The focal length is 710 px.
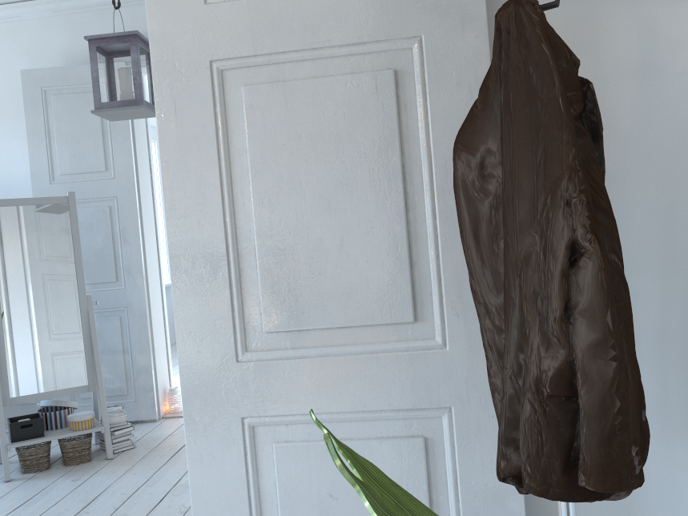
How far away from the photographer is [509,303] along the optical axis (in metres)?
1.03

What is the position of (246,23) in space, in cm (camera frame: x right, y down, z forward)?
(-19, -46, 139)

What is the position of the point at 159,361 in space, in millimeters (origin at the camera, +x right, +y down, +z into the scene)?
(-1240, 698, 4744)

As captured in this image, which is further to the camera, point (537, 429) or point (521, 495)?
point (521, 495)

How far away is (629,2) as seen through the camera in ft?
4.61

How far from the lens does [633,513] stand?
1.44 metres

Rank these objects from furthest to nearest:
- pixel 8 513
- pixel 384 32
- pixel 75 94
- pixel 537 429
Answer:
pixel 75 94
pixel 8 513
pixel 384 32
pixel 537 429

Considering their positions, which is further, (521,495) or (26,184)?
(26,184)

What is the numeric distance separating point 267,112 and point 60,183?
356 cm

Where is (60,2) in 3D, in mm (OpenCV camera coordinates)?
(-1843, -1663, 4556)

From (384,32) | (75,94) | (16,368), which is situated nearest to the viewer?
(384,32)

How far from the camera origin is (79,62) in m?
4.65

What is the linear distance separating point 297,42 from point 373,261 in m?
0.45

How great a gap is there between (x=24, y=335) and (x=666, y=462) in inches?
133

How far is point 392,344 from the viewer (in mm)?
1397

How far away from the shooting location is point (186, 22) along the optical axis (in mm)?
1407

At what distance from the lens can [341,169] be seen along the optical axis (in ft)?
4.55

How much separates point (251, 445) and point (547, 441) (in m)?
0.67

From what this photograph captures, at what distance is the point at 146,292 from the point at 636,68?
12.3 ft

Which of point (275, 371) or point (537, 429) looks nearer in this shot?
point (537, 429)

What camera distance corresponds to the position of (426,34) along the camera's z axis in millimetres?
1362

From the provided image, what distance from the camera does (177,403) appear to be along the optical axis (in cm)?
477

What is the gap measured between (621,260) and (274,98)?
72 centimetres
